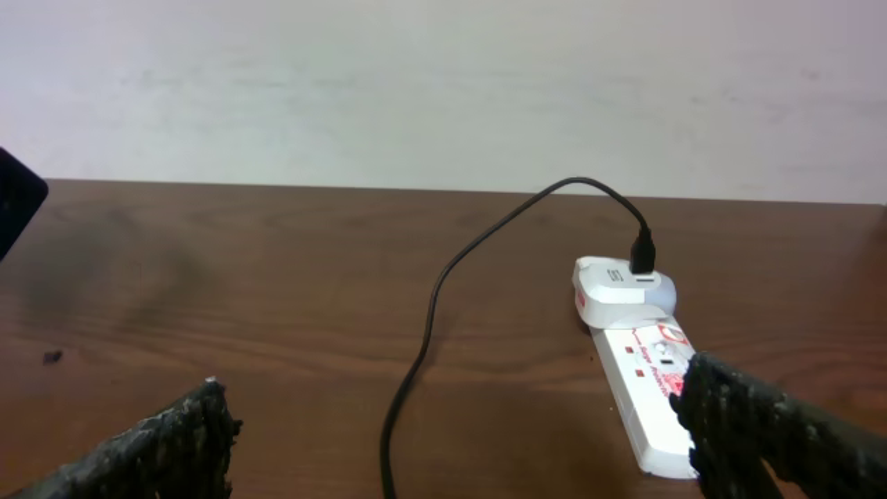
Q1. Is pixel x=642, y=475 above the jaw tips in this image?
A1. no

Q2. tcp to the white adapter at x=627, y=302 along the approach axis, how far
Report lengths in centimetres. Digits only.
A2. 20.5

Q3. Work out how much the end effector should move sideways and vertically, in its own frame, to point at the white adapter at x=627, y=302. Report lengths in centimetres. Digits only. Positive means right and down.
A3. 13.3, 9.8

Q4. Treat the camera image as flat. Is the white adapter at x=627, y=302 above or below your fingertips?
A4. above

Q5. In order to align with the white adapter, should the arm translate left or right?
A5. right

